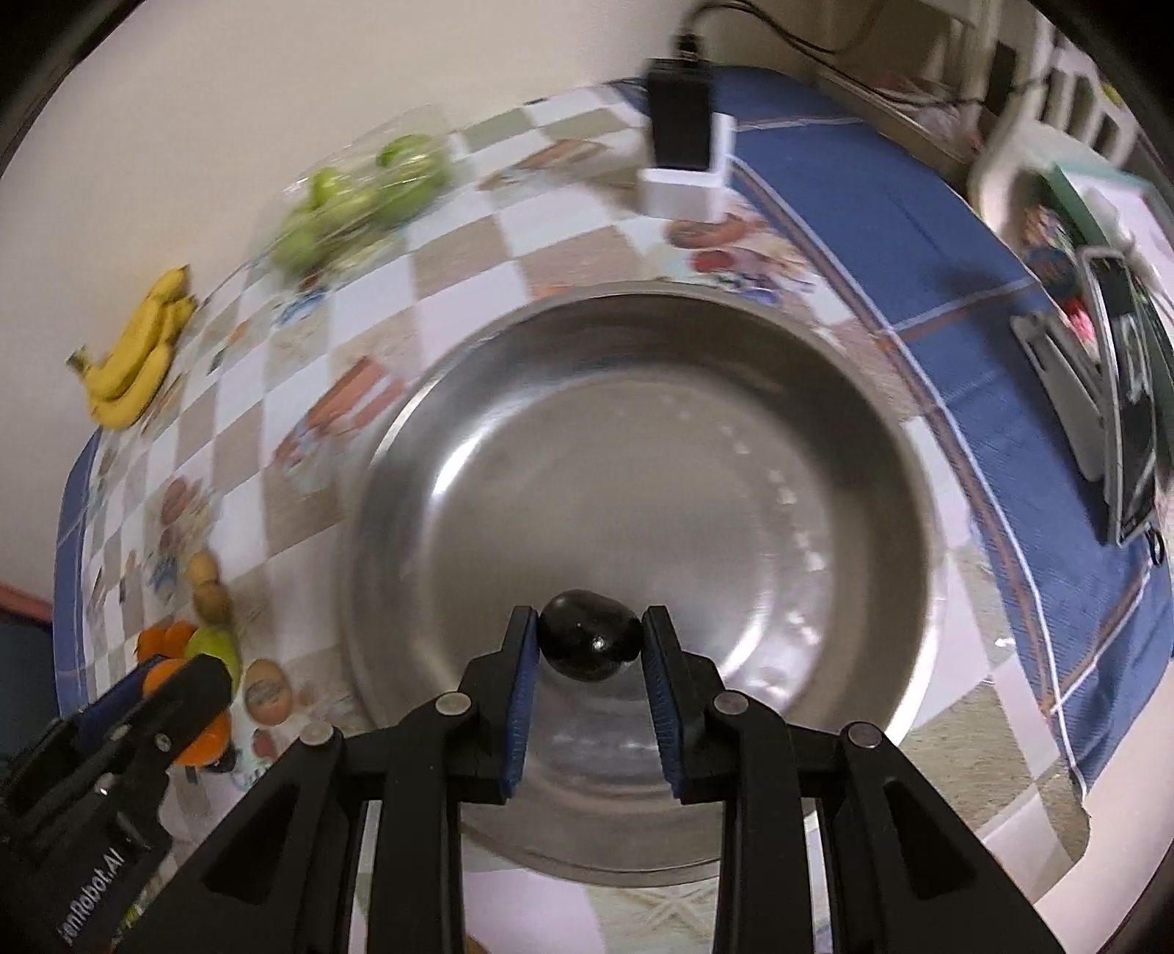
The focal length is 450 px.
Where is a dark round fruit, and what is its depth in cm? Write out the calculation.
Location: (588, 634)
Opposite edges: (539, 618), (637, 656)
Apparent size = sqrt((637 - 539)^2 + (656 - 618)^2) = 105 px
Real size ≈ 2.8 cm
Depth = focal length * real size / apparent size = 450 * 2.8 / 105 = 12.0 cm
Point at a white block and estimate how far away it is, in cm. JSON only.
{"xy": [670, 194], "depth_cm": 21.4}
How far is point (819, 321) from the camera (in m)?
0.192
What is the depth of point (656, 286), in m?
0.178
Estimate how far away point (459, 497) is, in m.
0.199
